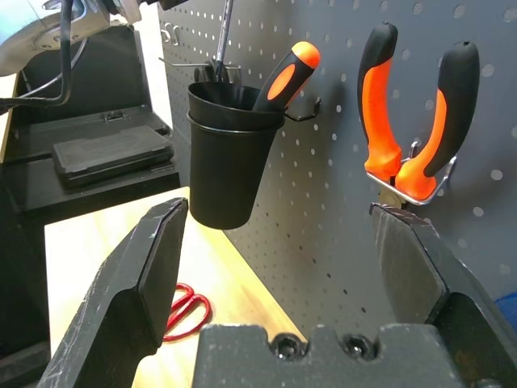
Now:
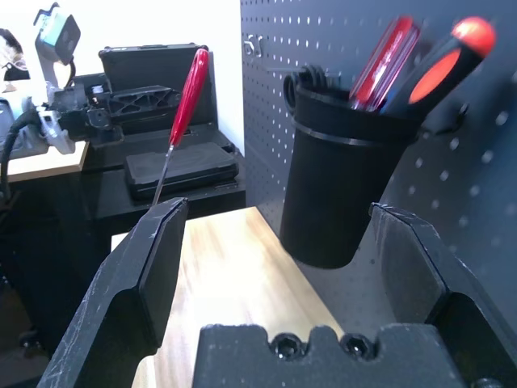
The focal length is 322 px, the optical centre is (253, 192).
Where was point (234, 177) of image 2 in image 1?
[170, 159]
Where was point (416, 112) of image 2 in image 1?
[273, 108]
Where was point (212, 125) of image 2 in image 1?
[145, 107]
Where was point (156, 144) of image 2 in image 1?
[85, 130]
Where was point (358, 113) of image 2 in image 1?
[232, 110]
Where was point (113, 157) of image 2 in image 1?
[39, 145]
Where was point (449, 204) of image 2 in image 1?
[317, 173]
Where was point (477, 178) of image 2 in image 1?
[331, 152]
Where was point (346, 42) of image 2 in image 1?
[241, 40]
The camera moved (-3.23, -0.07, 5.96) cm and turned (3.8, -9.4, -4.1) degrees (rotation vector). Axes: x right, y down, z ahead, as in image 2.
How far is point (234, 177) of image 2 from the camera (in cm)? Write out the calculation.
Match in image 1: (170, 159)
Lens distortion: small
With the camera's turn undone = (170, 159) rotated by (-3.8, 9.4, 4.1) degrees = (226, 177)
Disparity in x = 226 - 234 = -8 px, too small to triangulate
Depth by eye: about 102.9 cm
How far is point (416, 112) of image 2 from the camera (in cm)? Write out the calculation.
Match in image 1: (273, 108)
Lens distortion: small
With the camera's turn undone = (273, 108) rotated by (-3.8, 9.4, 4.1) degrees = (332, 132)
Disparity in x = 332 - 416 = -84 px
Pixels from centre = 332 - 253 = 79 px
Depth = (focal length * move right - pixels from centre * move ahead) / disparity = (322 * (-3.23) - 79 * 5.96) / (-84) = (-1040.06 - 470.84) / (-84) = -1510.9 / (-84) = 18.0 cm
